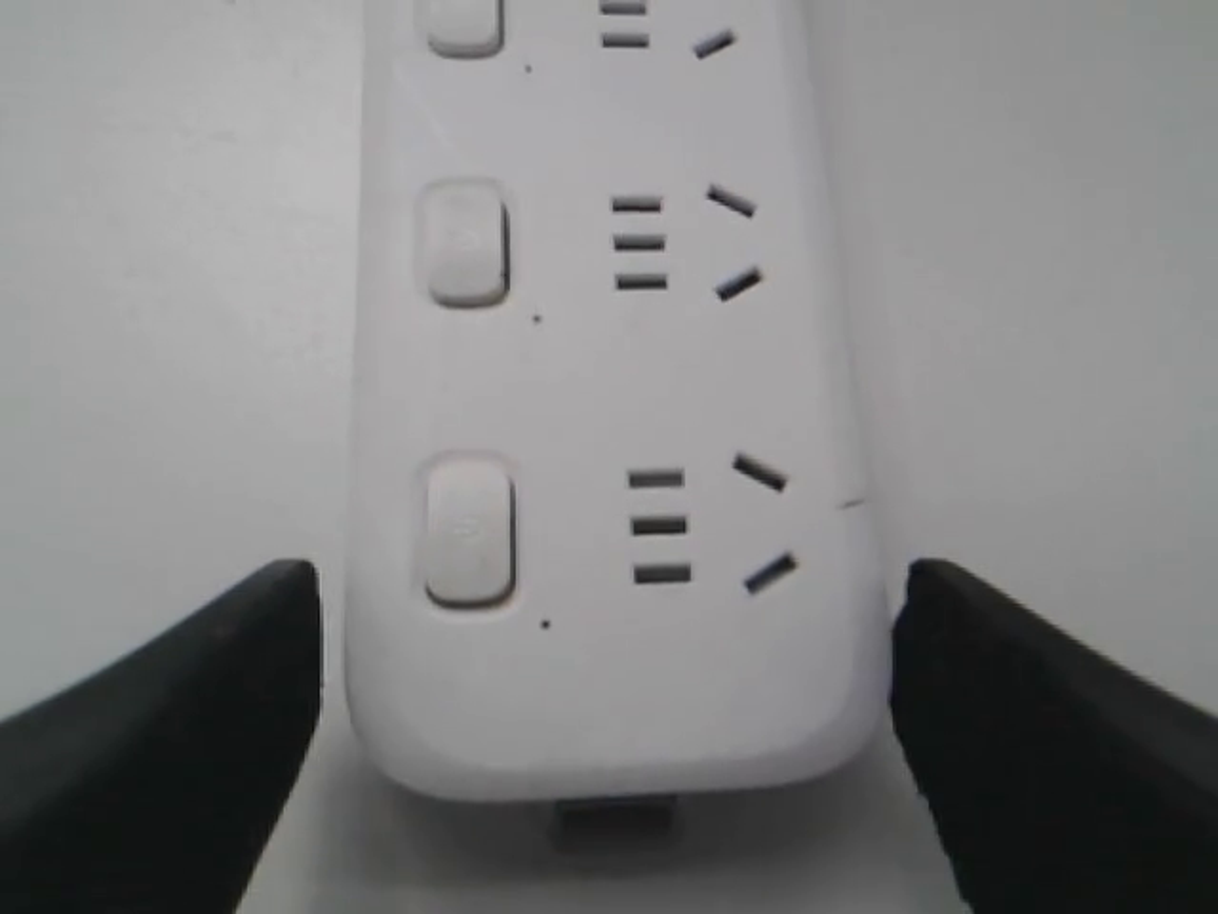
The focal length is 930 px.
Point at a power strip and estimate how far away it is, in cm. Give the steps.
Pixel: (615, 591)
Endpoints: (356, 399), (849, 399)
Apparent size = 849 - 356 = 493 px
Actual size ≈ 7.0 cm
Distance = focal length × actual size / apparent size = 930 × 7.0 / 493 = 13.2 cm
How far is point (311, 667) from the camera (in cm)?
11.5
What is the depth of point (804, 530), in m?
0.127
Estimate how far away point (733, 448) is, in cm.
13.1
